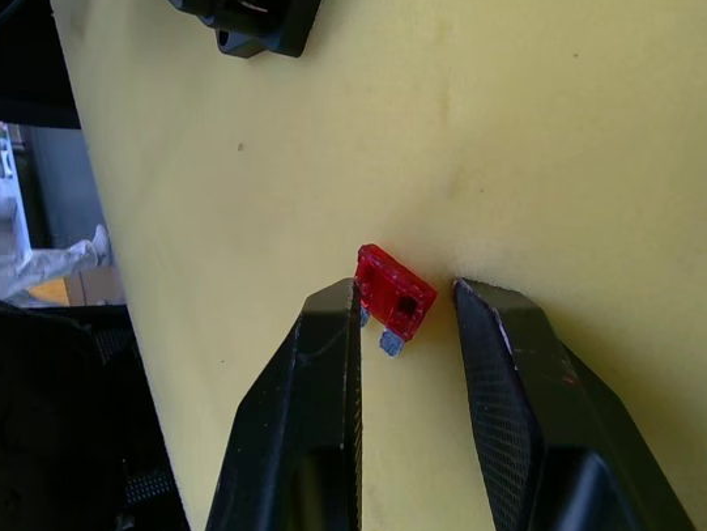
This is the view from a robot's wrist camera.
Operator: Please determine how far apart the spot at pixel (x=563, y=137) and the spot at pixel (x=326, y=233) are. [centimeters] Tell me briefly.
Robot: Estimated: 6.7 centimetres.
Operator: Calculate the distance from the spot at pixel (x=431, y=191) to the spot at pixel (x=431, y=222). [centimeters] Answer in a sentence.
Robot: It's about 0.7 centimetres.
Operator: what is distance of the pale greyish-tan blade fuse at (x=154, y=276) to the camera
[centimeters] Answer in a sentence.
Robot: I'd need a view that shows the pale greyish-tan blade fuse, and this one doesn't.
